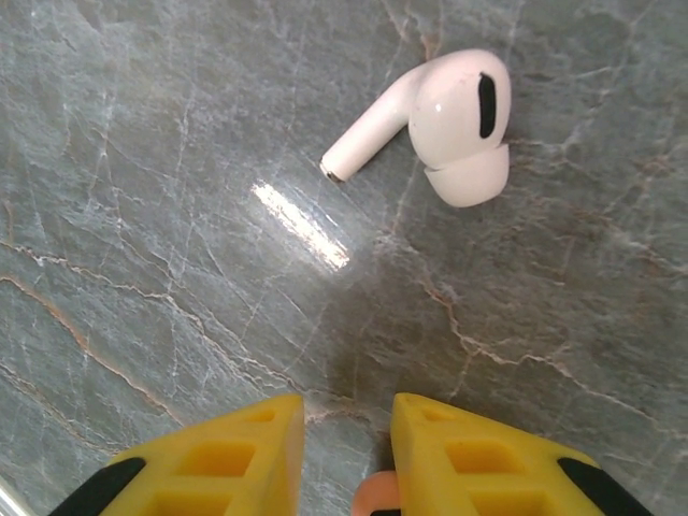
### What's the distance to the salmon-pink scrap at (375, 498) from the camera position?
about 0.092 m

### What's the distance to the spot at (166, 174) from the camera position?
about 0.096 m

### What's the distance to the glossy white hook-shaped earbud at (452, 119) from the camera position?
about 0.059 m

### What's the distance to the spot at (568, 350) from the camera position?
about 0.074 m

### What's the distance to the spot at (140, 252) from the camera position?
about 0.107 m

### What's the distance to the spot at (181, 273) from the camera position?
about 0.104 m

